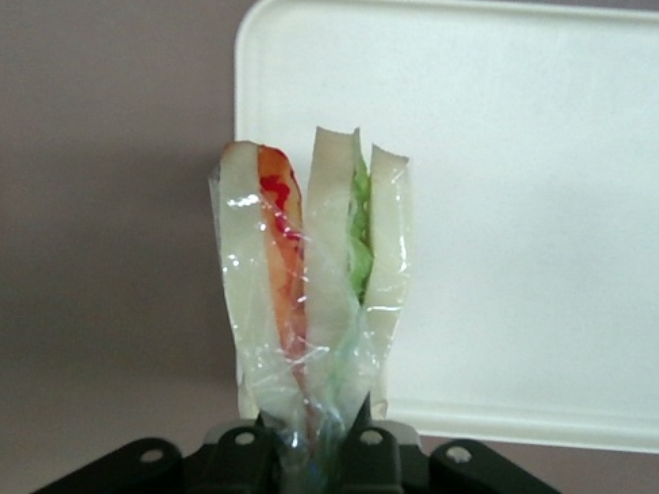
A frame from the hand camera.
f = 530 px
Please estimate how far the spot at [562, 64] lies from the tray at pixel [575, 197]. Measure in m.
0.076 m
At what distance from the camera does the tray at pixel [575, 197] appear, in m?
0.297 m
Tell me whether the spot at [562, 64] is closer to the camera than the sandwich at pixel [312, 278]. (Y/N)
N
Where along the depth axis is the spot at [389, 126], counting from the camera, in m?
0.296 m
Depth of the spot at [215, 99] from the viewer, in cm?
30.5 cm
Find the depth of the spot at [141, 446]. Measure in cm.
11.5 cm
